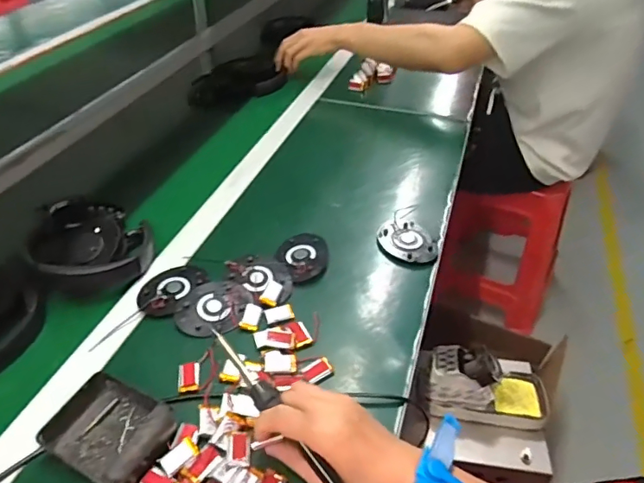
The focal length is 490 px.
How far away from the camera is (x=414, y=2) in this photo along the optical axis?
61.92 inches

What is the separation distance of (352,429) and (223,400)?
0.449 ft

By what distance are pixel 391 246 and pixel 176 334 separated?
11.58 inches

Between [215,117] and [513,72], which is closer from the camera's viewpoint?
[513,72]

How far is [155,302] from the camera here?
1.805 ft

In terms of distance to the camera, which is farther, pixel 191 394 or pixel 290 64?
pixel 290 64

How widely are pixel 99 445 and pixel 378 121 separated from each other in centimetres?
76.3

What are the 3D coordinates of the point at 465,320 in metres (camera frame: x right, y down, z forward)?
(0.333, 0.184, 1.157)

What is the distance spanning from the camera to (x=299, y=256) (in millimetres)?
617

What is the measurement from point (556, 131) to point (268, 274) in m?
0.86

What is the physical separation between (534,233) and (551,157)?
0.850ft

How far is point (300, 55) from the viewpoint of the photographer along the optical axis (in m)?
1.04

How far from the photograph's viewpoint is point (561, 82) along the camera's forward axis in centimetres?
103.3

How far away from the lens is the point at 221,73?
42.77 inches

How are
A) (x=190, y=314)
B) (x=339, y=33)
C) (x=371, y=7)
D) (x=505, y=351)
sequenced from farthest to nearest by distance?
(x=371, y=7)
(x=505, y=351)
(x=339, y=33)
(x=190, y=314)

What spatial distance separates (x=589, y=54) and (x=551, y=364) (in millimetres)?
675

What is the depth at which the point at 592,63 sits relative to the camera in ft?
3.20

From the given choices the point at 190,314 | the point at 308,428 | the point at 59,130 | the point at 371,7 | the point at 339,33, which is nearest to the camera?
the point at 308,428

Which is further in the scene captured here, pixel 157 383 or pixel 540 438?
pixel 540 438

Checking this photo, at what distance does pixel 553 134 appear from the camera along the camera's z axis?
3.765ft

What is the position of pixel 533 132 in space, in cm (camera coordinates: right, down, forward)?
(48.2, -24.7, 115.2)

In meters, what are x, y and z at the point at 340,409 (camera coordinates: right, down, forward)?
(0.014, 0.133, 0.387)

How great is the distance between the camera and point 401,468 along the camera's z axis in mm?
382
